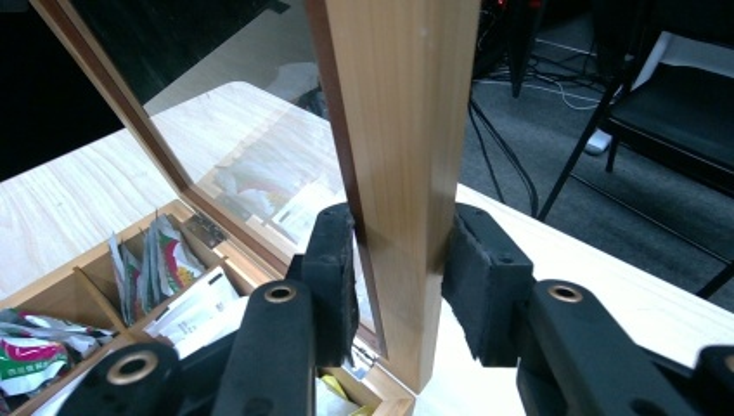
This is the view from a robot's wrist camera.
The spot at (674, 26) has a depth from the camera of 77.1 centimetres.
The distance from the spot at (170, 293) to the spot at (674, 26) is 102.4 centimetres.
The spot at (232, 319) sits 23.0 centimetres from the camera.
